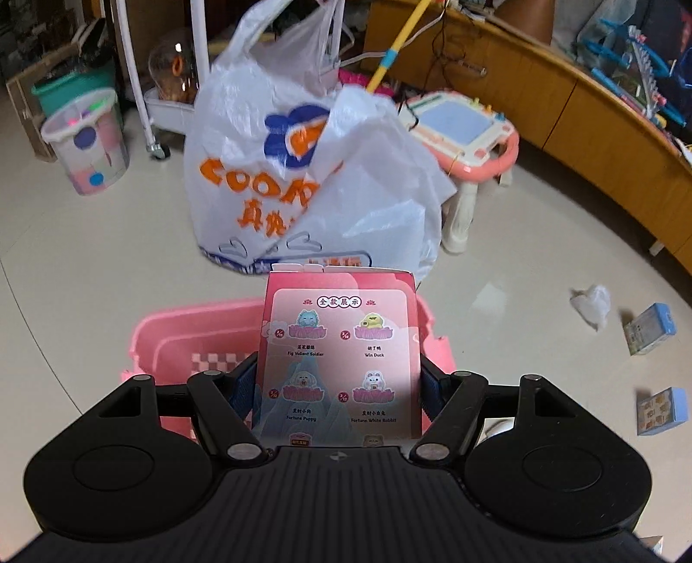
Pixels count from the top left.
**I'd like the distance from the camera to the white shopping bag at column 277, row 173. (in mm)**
About 335 millimeters.

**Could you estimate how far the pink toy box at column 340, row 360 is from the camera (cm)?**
About 11.3 centimeters.

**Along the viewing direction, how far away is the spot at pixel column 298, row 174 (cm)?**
About 32.9 centimeters.

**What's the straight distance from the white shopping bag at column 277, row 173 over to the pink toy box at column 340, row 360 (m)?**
About 0.274 meters.

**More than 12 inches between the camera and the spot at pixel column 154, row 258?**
Yes.

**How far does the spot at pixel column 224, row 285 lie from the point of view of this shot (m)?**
About 0.452 meters.

